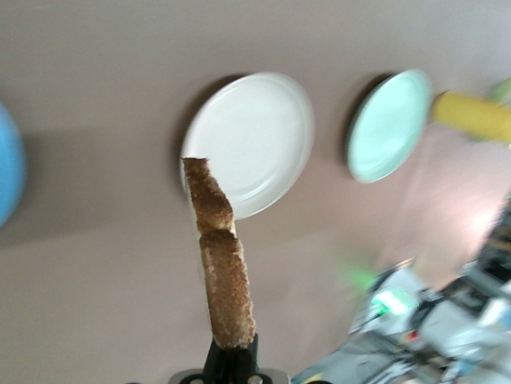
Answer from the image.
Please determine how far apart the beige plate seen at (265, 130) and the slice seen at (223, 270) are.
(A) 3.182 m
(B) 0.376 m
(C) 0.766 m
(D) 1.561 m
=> B
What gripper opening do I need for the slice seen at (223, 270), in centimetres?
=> 1.7 cm
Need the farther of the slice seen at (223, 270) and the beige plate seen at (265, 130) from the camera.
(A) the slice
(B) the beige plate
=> B
